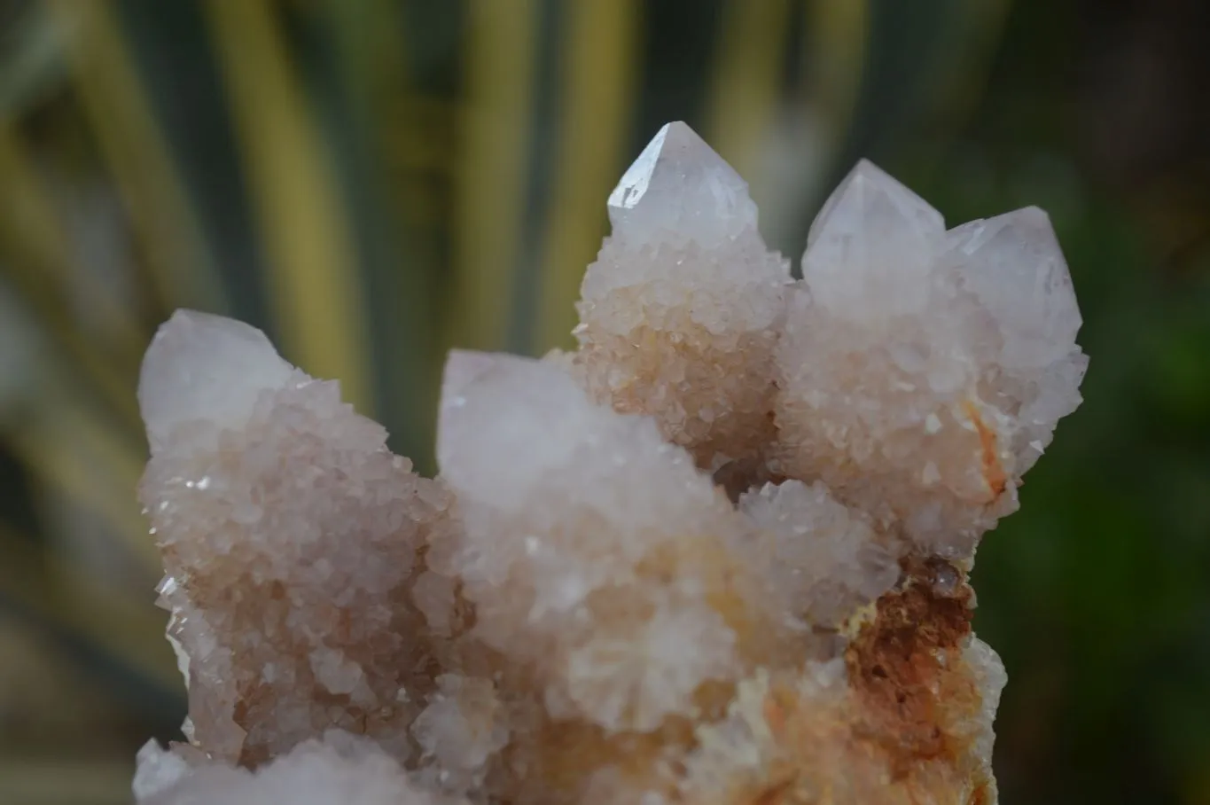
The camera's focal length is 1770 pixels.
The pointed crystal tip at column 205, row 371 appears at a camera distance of 14 cm.
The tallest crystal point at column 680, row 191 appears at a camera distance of 15 cm.
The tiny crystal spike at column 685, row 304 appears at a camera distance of 15 cm.
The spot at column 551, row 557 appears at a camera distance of 13 cm.
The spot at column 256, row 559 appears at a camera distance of 14 cm.
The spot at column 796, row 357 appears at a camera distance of 15 cm.
